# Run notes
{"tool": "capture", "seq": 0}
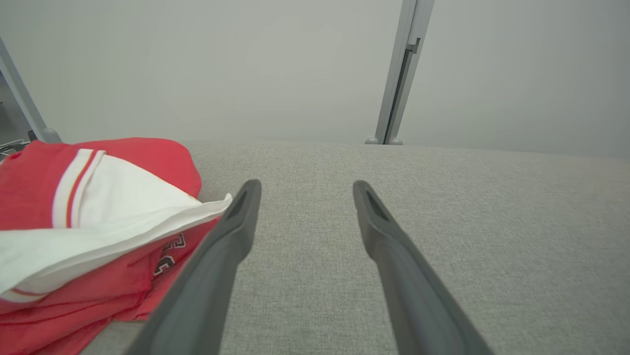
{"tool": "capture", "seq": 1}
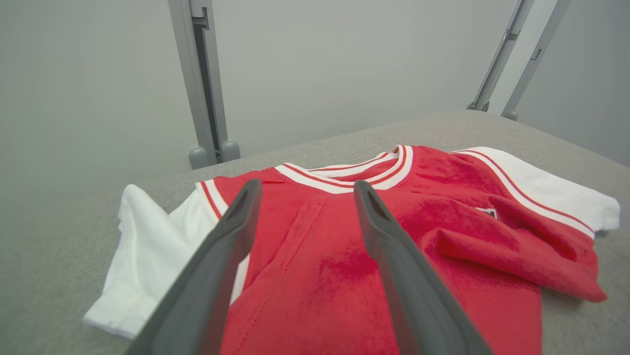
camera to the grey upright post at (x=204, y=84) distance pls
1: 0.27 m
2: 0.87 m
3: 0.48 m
3
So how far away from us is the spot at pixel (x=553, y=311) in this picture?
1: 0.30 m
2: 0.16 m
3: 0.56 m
2
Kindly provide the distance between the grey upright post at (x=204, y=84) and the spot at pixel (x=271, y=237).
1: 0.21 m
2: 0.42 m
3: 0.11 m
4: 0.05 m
2
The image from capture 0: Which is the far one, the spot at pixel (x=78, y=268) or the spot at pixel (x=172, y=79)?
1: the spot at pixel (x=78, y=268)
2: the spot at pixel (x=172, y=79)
2
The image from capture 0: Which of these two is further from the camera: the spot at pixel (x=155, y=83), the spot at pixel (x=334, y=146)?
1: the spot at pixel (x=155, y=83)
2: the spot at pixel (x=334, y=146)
1
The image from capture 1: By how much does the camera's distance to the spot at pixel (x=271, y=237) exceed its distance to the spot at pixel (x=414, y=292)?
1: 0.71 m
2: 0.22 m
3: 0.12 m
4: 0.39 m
3
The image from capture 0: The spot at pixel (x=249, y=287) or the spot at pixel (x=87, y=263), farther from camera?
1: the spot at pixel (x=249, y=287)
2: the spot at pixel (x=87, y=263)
1
